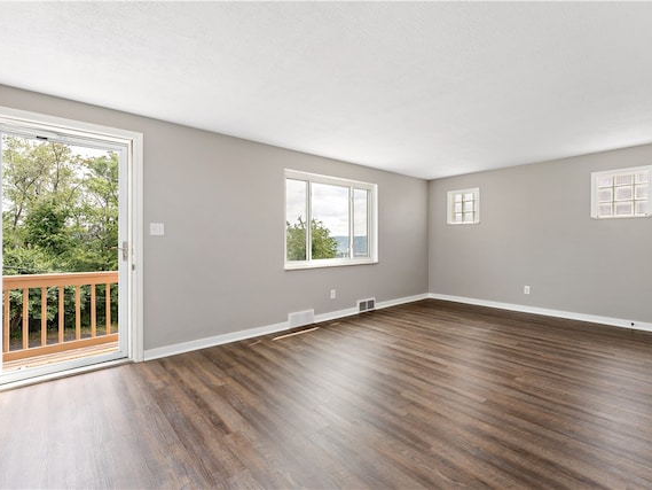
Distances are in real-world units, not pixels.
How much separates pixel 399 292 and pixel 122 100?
4827 millimetres

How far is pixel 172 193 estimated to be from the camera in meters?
3.54

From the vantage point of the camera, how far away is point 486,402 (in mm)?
2371

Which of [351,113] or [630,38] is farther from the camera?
[351,113]

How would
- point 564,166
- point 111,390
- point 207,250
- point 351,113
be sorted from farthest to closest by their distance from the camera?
point 564,166, point 207,250, point 351,113, point 111,390

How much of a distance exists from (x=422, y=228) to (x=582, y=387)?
4.18m

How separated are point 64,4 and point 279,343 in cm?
320

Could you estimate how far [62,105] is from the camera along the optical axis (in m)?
2.97

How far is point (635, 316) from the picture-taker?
4.16 meters

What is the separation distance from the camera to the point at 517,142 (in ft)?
13.3

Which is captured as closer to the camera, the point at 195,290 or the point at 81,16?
the point at 81,16

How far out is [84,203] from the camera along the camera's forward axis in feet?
11.5

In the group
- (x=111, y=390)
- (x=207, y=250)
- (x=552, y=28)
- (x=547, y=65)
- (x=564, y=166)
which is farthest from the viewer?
(x=564, y=166)

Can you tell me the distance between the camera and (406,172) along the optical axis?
233 inches

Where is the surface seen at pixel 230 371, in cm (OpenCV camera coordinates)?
(-84, 113, 305)

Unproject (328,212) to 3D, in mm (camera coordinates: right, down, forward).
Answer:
(45, -493, 5188)

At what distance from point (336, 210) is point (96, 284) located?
3.21 m

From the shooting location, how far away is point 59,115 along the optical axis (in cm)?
295

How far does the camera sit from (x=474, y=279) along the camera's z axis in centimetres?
587

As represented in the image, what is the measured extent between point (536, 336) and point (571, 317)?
133cm

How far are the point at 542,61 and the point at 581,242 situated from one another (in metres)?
3.47

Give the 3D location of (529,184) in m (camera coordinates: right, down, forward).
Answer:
(3.21, -0.95, 5.13)

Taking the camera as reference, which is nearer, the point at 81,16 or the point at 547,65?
the point at 81,16
